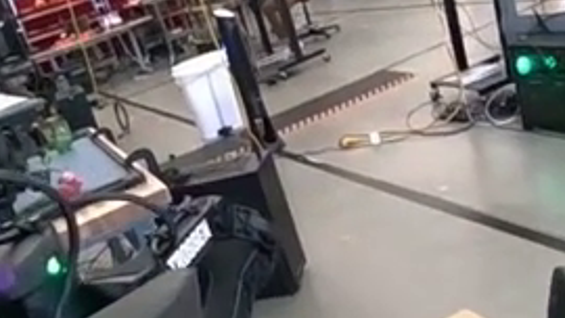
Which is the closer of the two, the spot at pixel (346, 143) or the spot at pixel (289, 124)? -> spot at pixel (346, 143)
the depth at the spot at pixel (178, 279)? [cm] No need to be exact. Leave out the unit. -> 10
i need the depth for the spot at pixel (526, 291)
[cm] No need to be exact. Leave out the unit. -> 236
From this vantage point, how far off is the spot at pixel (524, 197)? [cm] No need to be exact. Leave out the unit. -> 301
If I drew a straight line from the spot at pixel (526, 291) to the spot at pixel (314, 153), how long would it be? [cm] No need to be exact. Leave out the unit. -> 222
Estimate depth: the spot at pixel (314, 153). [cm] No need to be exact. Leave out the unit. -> 442
